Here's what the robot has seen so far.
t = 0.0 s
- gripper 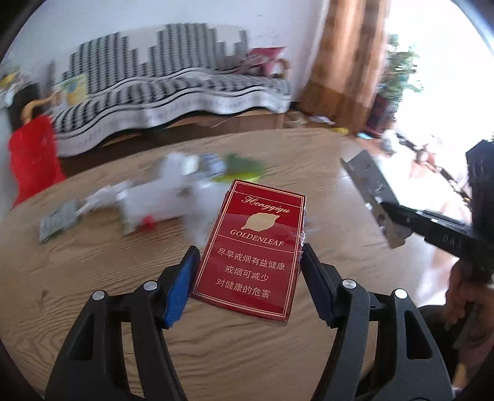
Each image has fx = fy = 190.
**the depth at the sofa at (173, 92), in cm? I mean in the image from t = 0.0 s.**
76.7 centimetres

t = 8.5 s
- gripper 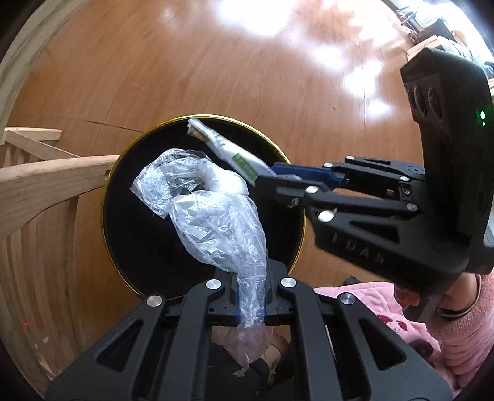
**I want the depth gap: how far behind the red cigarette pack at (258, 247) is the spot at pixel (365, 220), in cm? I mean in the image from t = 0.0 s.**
19.0 centimetres

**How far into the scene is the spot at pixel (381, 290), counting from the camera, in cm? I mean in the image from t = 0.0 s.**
20.1 centimetres

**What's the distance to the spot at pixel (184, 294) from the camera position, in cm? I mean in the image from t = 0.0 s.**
8.2 centimetres

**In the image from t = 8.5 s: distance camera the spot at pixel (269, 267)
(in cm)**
9.2 centimetres

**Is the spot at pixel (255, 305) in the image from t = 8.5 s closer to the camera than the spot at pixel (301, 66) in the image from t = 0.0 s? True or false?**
true

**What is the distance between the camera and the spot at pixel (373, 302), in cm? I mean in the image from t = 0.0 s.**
6.2 centimetres

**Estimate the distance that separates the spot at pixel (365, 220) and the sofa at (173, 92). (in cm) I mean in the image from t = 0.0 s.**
92.8 centimetres

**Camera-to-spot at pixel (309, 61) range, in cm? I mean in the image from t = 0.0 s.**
177.5 centimetres

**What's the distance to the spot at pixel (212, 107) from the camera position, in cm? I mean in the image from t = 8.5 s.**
51.0 centimetres

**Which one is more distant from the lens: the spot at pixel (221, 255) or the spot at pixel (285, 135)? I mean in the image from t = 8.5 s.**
the spot at pixel (285, 135)

